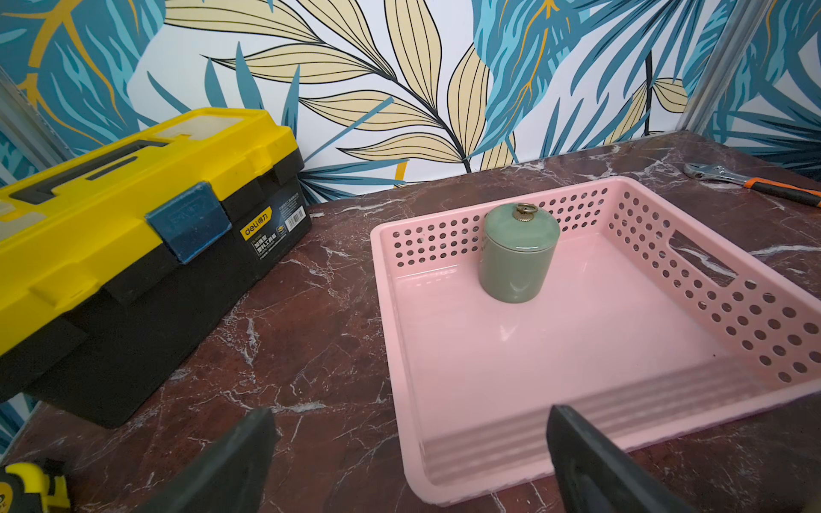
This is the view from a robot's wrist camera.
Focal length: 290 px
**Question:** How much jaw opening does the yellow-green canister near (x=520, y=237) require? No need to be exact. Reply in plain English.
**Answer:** Maybe 0.08 meters.

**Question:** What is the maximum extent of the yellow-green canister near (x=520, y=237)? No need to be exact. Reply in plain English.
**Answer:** Estimated 0.11 meters.

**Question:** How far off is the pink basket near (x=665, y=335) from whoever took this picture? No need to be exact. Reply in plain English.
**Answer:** I'd say 0.30 meters.

